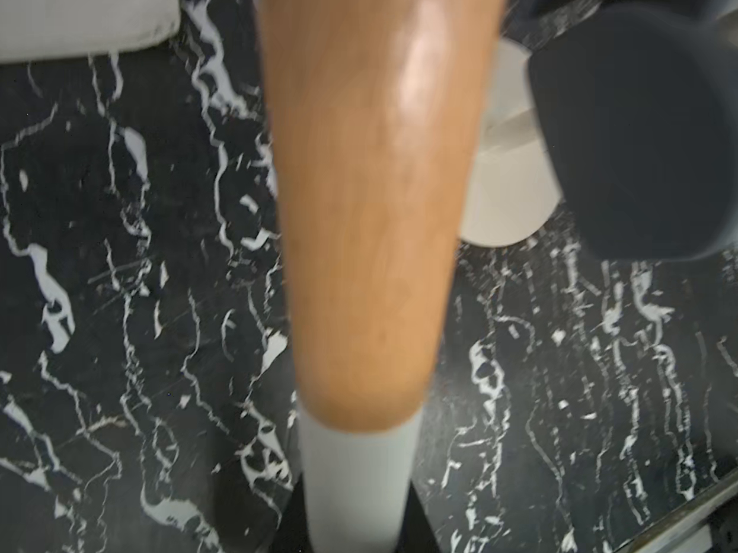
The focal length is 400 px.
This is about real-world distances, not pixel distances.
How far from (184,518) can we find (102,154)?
193mm

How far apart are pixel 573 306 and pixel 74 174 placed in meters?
0.346

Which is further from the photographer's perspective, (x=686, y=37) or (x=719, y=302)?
(x=719, y=302)

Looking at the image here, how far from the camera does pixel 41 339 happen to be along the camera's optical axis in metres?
0.197

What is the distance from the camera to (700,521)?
0.387 m

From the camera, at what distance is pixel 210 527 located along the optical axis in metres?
0.230

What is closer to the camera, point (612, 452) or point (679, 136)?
point (679, 136)

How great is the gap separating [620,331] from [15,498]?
42.1 centimetres

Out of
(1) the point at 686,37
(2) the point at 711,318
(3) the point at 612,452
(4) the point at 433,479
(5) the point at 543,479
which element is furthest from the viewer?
(2) the point at 711,318

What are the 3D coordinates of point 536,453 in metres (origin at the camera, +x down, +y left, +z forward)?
(0.127, -0.128, 0.316)

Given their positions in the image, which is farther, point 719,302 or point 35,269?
point 719,302

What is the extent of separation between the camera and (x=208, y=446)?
228 mm

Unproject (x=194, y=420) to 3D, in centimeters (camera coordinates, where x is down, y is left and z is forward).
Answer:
(7.6, 10.0, 22.5)

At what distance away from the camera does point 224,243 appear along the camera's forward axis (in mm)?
227

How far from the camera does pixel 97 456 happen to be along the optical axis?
0.685 ft

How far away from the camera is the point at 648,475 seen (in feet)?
1.183

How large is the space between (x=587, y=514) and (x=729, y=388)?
195mm

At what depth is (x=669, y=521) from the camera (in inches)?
14.81

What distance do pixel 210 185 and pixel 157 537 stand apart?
0.186 meters

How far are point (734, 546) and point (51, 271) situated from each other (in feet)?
1.922

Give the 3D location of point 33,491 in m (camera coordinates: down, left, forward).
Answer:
(0.103, 0.172, 0.199)

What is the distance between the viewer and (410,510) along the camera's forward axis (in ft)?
0.271

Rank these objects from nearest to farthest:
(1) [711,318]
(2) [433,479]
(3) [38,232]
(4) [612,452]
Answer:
(3) [38,232] < (2) [433,479] < (4) [612,452] < (1) [711,318]
